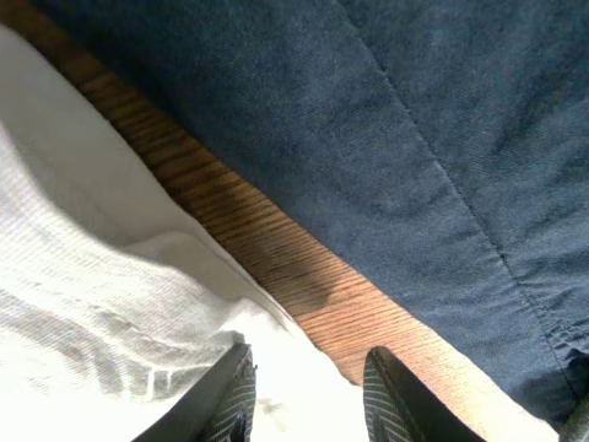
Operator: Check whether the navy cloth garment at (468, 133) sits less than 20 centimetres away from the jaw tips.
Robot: yes
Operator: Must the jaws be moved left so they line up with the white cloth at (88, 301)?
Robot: yes
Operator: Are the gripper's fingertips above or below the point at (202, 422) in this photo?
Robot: above
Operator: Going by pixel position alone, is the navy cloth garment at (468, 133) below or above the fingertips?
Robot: above
